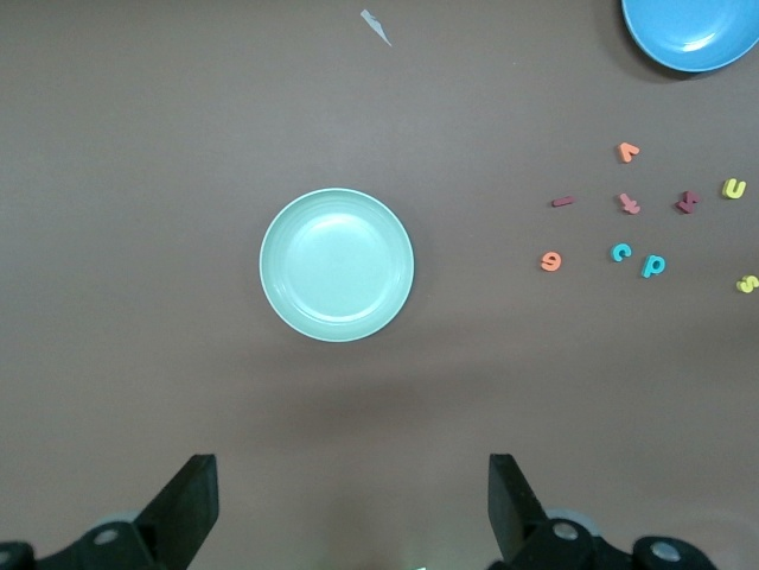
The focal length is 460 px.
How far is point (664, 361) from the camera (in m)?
0.649
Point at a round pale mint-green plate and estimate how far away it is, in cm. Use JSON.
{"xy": [336, 264], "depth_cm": 60.7}
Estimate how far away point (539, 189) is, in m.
0.609
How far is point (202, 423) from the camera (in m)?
0.639
